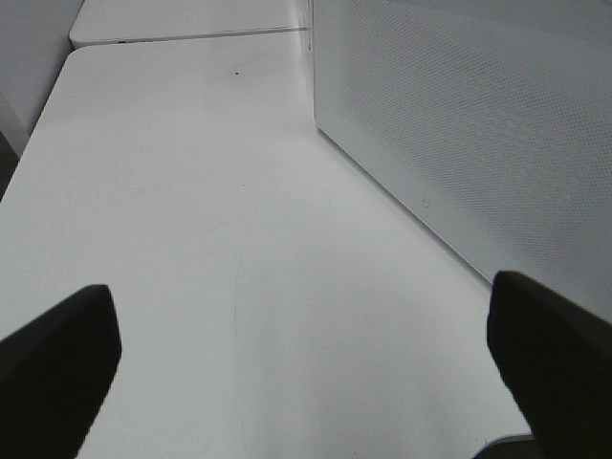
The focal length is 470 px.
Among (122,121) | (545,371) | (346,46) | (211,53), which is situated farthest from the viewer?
(211,53)

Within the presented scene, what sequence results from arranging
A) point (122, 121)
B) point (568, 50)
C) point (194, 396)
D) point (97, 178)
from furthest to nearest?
point (122, 121), point (97, 178), point (194, 396), point (568, 50)

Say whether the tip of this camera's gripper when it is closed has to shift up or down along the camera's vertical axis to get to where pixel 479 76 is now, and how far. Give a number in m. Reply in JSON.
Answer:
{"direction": "up", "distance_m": 0.118}

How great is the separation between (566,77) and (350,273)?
22.8cm

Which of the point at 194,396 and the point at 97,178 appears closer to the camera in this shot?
the point at 194,396

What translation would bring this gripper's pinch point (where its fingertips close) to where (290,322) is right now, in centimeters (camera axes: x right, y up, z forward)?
(-1.1, -6.2, 26.8)

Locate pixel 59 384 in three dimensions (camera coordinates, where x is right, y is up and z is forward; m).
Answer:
(-0.049, -0.035, 0.095)

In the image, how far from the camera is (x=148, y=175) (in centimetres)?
51.4

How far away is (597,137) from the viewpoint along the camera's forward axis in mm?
258

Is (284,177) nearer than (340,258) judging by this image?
No

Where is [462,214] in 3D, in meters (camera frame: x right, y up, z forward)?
(0.129, -0.005, 0.387)

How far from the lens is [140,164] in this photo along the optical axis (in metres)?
0.527

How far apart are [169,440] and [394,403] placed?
16.1 cm

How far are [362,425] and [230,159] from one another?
1.006 ft

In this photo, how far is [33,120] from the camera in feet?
1.954

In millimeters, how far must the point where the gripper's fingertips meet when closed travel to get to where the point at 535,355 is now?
53

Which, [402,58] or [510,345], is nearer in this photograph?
[510,345]

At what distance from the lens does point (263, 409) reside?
34.5 centimetres

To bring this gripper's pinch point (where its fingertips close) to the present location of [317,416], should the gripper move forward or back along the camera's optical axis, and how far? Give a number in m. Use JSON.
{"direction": "forward", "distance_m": 0.219}

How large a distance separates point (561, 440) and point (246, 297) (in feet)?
1.083

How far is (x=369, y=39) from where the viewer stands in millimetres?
393

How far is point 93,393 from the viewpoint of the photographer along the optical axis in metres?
0.108

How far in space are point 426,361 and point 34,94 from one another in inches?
22.12

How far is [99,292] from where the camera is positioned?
113 mm

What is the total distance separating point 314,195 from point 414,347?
182 mm

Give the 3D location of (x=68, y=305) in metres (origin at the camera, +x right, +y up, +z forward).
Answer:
(-0.052, -0.021, 0.104)

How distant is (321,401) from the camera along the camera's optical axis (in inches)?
13.64
